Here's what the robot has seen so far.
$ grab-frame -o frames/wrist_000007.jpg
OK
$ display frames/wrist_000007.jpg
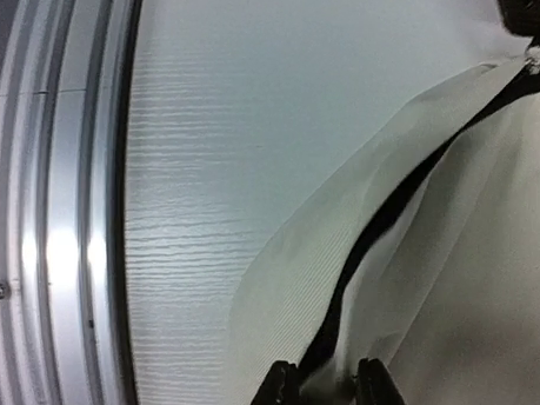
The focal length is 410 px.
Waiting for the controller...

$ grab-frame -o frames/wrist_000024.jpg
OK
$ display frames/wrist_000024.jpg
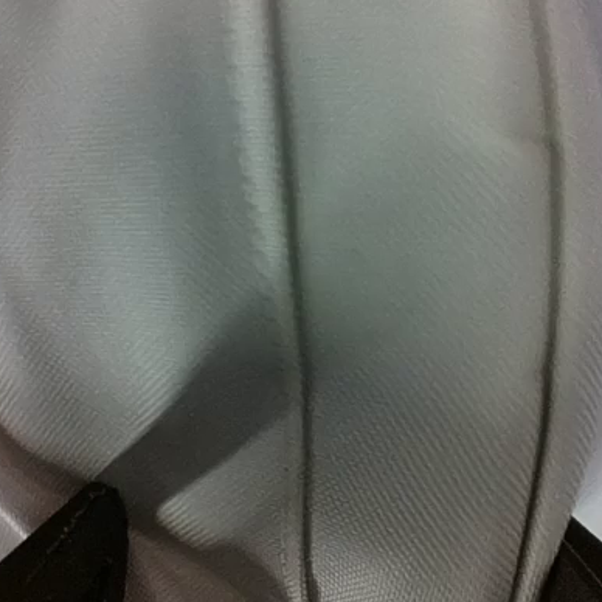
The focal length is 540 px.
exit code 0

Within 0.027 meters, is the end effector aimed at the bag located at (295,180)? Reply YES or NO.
NO
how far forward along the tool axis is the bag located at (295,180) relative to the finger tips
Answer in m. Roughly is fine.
0.03 meters
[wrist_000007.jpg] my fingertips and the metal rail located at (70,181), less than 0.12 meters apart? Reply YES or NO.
NO
